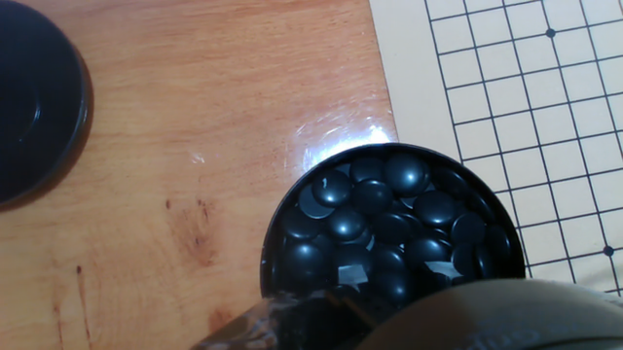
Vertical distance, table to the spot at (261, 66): 0 mm
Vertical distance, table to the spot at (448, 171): 41 mm
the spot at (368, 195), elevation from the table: 36 mm
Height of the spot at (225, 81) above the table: 0 mm
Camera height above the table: 268 mm
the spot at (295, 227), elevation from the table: 36 mm
